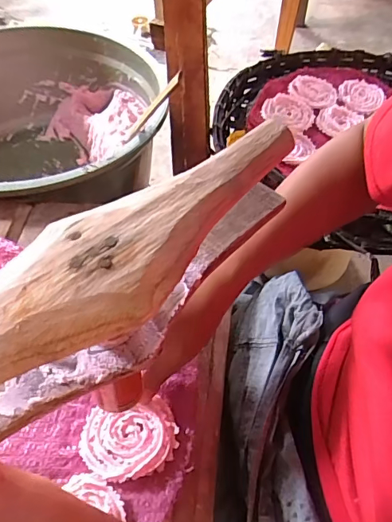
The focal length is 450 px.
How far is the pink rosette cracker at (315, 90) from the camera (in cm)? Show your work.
Endpoints: (293, 79), (335, 103)
True span ≈ 7.7 cm
Span in the image = √((335 - 293)² + (103 - 79)²) = 48 px
Distance = focal length × true span / span in the image = 450 × 7.7 / 48 = 72.2 cm
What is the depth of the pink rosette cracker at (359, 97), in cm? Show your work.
Endpoints: (338, 97), (386, 97)
True span ≈ 7.7 cm
Span in the image = 386 - 338 = 48 px
Distance = focal length × true span / span in the image = 450 × 7.7 / 48 = 72.2 cm
